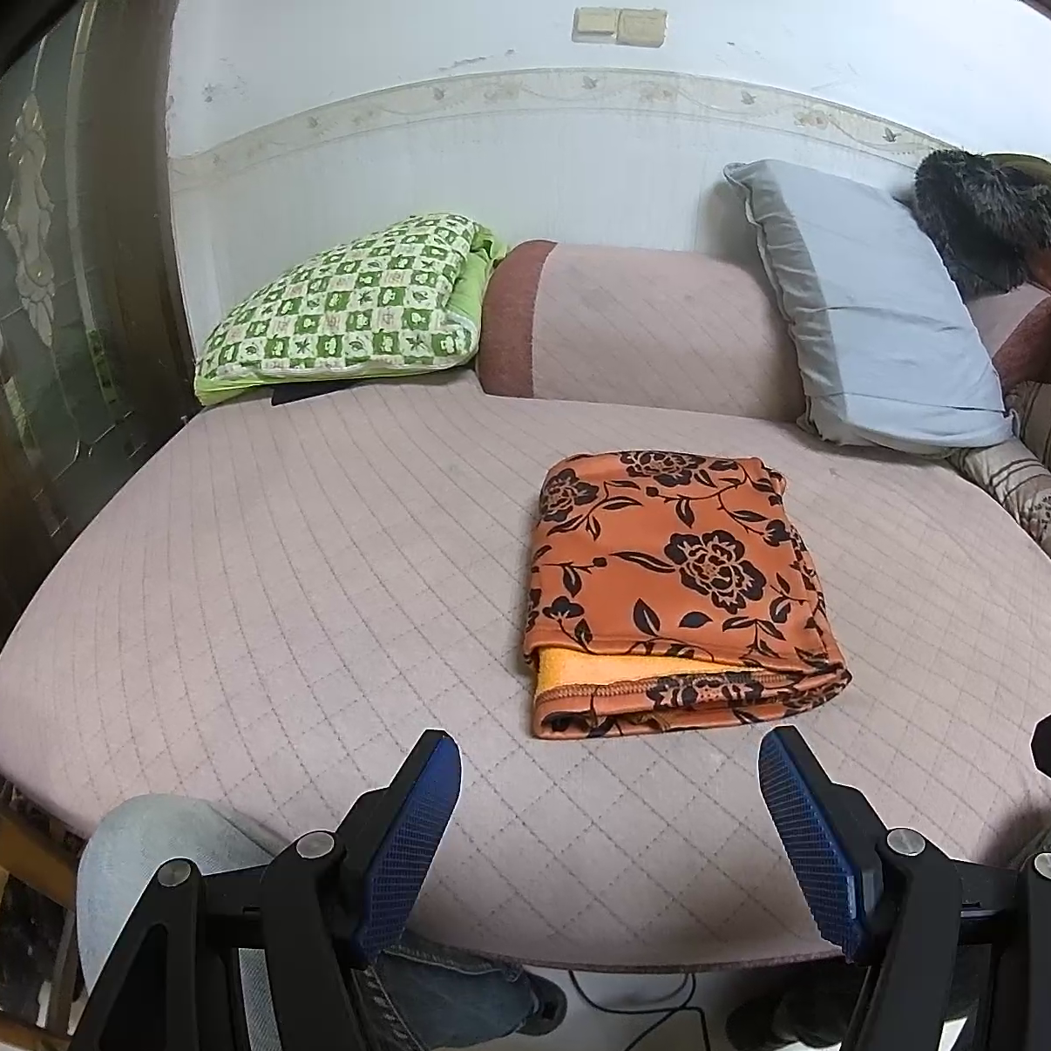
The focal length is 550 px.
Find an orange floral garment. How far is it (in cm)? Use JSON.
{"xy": [672, 593], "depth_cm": 44.4}
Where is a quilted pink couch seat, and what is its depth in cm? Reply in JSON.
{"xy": [270, 558], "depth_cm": 52.3}
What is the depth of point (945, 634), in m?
0.48
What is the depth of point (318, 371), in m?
0.77
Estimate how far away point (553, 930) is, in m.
0.29
